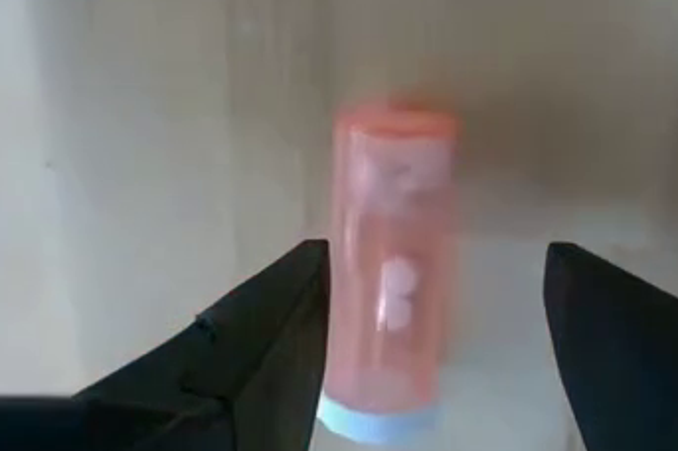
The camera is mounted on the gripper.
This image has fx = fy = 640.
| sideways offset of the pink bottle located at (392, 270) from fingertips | 1.0 centimeters left |
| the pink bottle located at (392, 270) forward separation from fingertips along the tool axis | 1.6 centimeters |
